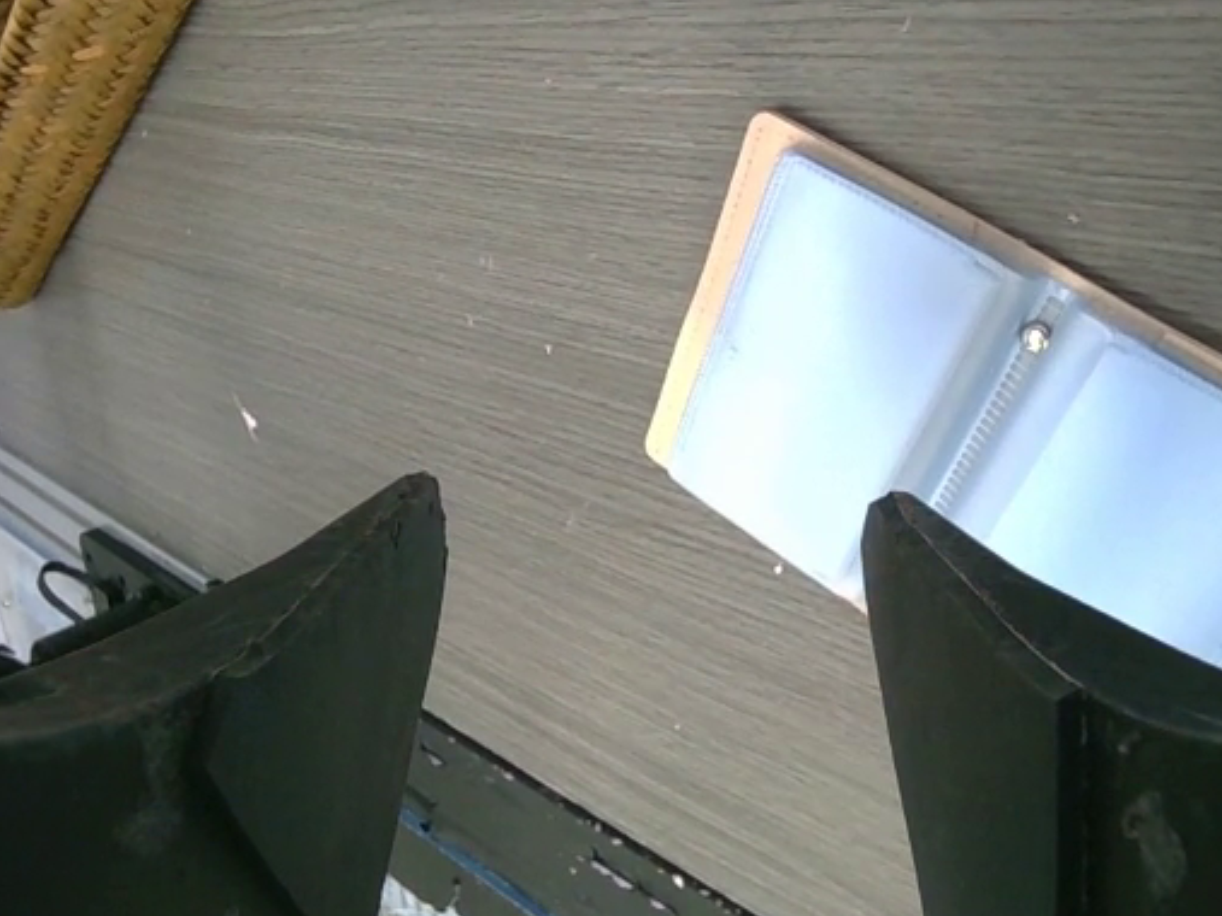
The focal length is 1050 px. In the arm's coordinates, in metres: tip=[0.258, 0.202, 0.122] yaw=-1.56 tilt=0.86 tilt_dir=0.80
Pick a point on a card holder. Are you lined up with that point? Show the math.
Card holder: at (905, 360)
Where the gripper would land, going straight down: (957, 351)
Offset right in the picture ≈ -0.012 m
Offset up in the picture ≈ -0.004 m
Picture right, in the arm's axes = (cos(yaw), sin(yaw)) = (cos(-1.56), sin(-1.56)) = (0.011, -1.000)
Picture up, in the arm's axes = (-sin(yaw), cos(yaw)) = (1.000, 0.011)
Move = offset right * picture right + offset up * picture up = -0.012 * (0.011, -1.000) + (-0.004) * (1.000, 0.011) = (-0.004, 0.012) m
New position = tip + move = (0.258, 0.202) + (-0.004, 0.012) = (0.254, 0.214) m
Length of the move = sqrt((-0.004)^2 + 0.012^2) = 0.013 m
Lined up (within 0.02 m)? 0.013 < 0.02, so yes
